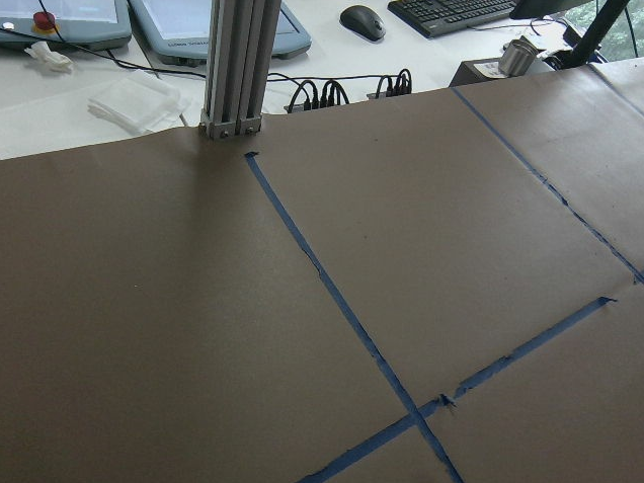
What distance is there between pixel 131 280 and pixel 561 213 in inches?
21.78

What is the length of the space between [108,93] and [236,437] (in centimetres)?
55.6

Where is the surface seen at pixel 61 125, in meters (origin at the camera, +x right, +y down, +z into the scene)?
(-0.359, -0.160, 0.648)

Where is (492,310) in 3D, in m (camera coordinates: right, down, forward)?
(0.184, 0.075, 0.509)

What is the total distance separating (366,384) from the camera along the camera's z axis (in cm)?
41.9

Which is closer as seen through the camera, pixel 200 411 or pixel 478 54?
pixel 200 411

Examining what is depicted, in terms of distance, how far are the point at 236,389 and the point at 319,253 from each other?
0.554ft

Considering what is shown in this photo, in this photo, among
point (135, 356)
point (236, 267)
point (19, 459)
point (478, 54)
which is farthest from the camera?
point (478, 54)

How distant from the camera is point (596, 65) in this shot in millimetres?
1000

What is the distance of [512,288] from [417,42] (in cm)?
73.0

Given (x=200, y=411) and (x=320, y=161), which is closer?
(x=200, y=411)

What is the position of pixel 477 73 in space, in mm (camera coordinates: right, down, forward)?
(299, -324, 910)

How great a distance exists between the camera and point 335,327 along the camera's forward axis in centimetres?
44.7

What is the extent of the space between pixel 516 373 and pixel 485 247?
0.16 metres

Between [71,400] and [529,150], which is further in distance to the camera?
[529,150]

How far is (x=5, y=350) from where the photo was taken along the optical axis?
36.1cm

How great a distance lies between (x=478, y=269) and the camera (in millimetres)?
541

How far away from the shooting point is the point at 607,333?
20.89 inches

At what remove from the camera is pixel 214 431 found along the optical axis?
14.30 inches

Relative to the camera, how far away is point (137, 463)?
1.107 feet

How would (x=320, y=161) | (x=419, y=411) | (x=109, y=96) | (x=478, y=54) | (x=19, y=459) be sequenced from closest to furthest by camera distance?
(x=19, y=459) → (x=419, y=411) → (x=320, y=161) → (x=109, y=96) → (x=478, y=54)

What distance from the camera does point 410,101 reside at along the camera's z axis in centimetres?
72.4

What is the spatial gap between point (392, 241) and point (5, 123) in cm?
53.4
